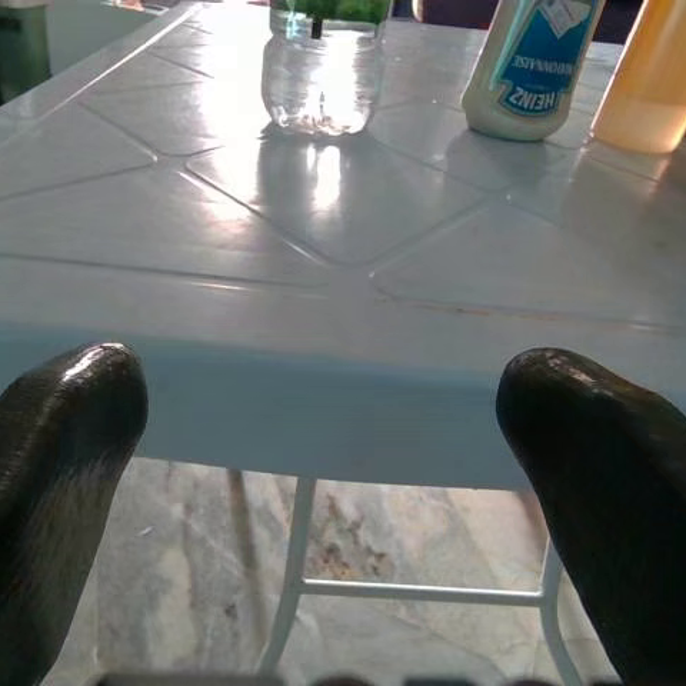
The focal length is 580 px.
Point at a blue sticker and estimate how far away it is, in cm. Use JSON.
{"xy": [542, 65], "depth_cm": 31.8}
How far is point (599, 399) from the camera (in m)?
0.079
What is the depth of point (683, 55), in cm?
32.0
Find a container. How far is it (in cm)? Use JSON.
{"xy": [680, 39], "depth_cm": 31.9}
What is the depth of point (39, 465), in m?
0.065
